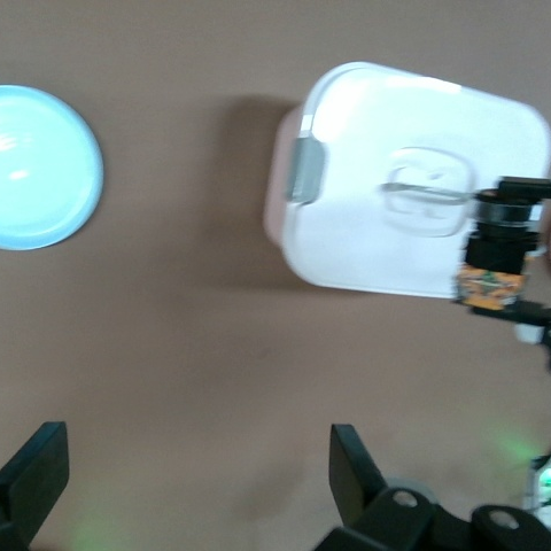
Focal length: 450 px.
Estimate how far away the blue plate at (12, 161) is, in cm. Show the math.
Actual span: about 18.6 cm
Edge pixels: (12, 85), (12, 249)
Apparent span = 249 - 85 = 164 px
Distance from the camera = focal length * actual span / apparent span = 450 * 18.6 / 164 = 51.0 cm
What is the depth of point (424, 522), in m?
0.10
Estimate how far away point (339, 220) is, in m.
0.48
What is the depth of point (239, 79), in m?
0.57
